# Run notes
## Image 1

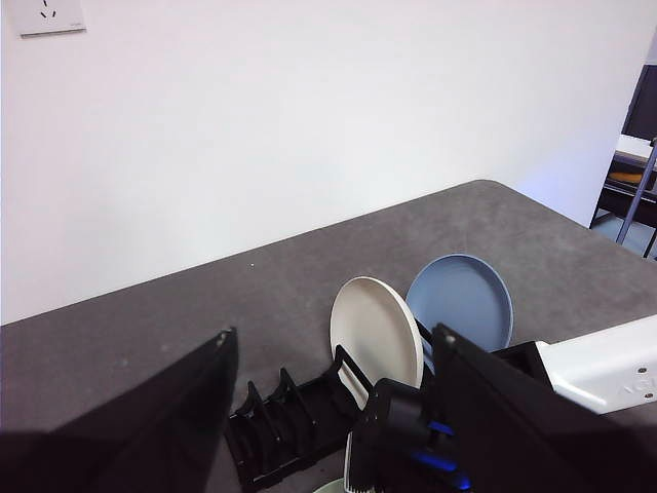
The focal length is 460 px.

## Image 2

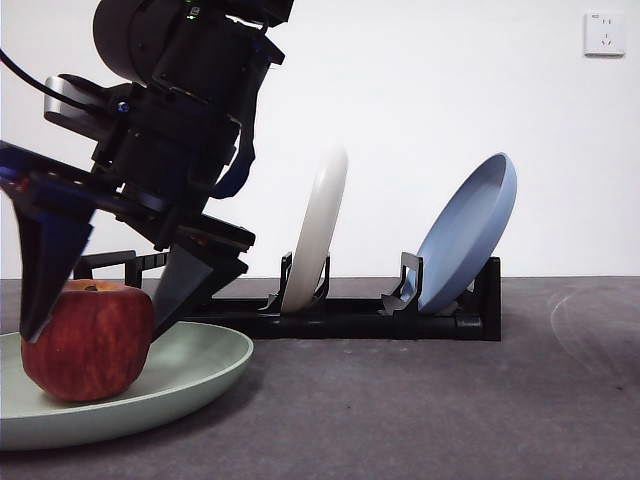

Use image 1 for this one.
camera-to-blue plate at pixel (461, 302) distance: 73 cm
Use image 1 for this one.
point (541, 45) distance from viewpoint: 114 cm
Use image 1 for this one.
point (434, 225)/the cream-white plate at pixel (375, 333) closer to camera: the cream-white plate at pixel (375, 333)
